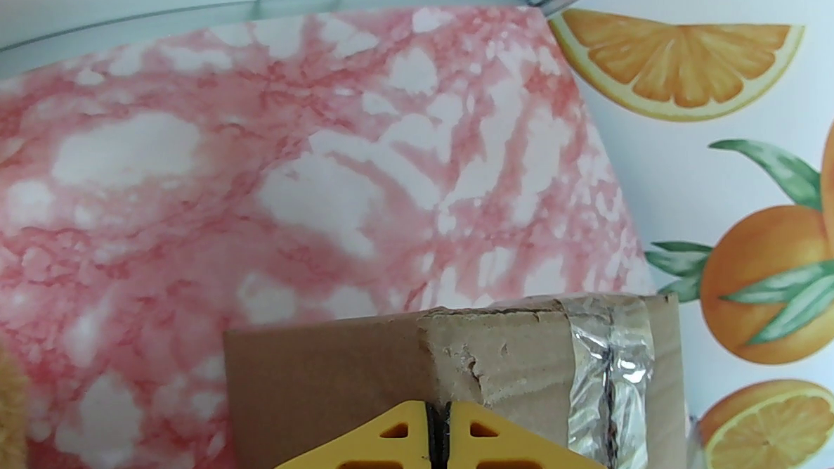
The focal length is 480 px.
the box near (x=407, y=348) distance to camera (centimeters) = 10
